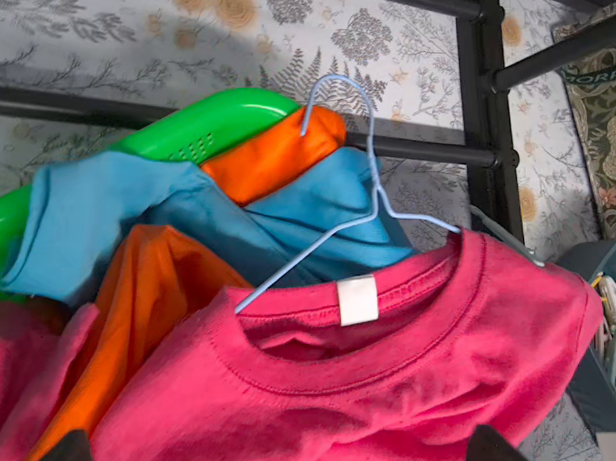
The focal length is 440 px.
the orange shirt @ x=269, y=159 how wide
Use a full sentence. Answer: The span of the orange shirt @ x=269, y=159 from edge to edge is 39 mm.
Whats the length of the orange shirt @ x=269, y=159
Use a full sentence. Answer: The actual length of the orange shirt @ x=269, y=159 is close to 100 mm.
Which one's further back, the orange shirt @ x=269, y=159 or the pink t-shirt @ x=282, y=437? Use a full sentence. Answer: Ranking the orange shirt @ x=269, y=159 and the pink t-shirt @ x=282, y=437 by depth, the farther comes out as the orange shirt.
